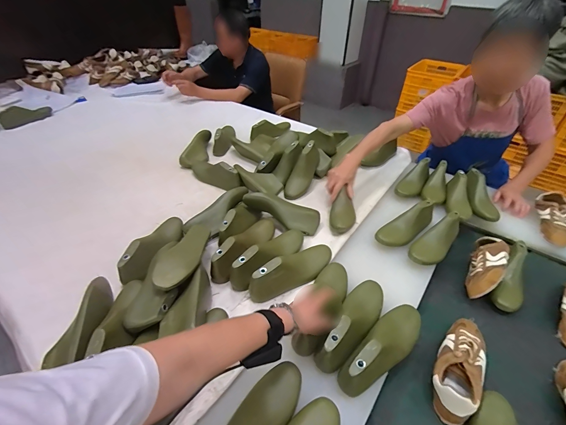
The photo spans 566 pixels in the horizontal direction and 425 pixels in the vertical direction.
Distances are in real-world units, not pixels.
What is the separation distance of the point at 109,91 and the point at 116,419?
5.917ft

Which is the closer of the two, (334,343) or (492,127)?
(334,343)

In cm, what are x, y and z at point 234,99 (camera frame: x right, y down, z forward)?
(-28.4, -66.0, 165.6)

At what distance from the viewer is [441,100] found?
1019 millimetres

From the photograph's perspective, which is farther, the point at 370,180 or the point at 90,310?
the point at 370,180

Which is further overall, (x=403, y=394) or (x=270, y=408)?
(x=403, y=394)

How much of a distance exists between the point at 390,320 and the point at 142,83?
183.0 centimetres

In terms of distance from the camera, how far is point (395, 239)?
822 millimetres

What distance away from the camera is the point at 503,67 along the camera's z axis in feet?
2.875

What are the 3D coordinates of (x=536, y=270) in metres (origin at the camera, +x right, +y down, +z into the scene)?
(0.742, 0.168, 0.824)

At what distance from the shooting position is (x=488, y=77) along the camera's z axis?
911mm

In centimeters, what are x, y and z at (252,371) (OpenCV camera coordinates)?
(-6.0, 31.3, 55.6)

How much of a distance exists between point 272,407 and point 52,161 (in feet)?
4.240

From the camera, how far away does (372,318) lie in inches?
24.37

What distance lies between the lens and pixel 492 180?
1219 millimetres

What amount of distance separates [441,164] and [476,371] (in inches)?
28.09

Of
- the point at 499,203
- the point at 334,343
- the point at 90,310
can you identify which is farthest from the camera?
the point at 499,203

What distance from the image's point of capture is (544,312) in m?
0.732

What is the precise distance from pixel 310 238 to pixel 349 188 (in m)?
0.226

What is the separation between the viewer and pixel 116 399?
24.1 cm

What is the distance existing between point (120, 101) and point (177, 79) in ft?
1.169

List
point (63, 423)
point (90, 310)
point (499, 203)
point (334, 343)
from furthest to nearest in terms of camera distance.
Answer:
point (499, 203), point (90, 310), point (334, 343), point (63, 423)

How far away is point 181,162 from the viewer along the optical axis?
3.666 feet
